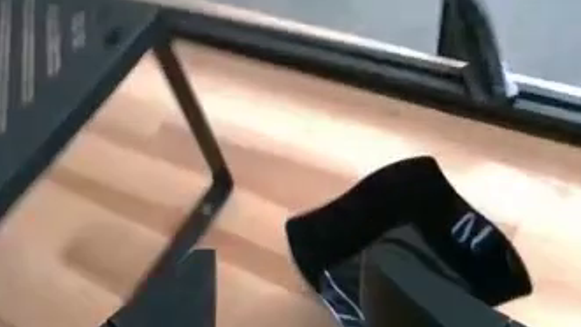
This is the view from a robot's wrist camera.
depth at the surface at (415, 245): 28.1 cm
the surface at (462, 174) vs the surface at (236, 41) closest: The surface at (462, 174)
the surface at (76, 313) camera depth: 30.4 cm
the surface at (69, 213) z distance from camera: 34.2 cm
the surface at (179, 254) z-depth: 31.7 cm
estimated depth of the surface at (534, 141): 33.2 cm
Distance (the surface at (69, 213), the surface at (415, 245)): 20.7 cm
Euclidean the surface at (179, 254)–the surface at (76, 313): 6.6 cm
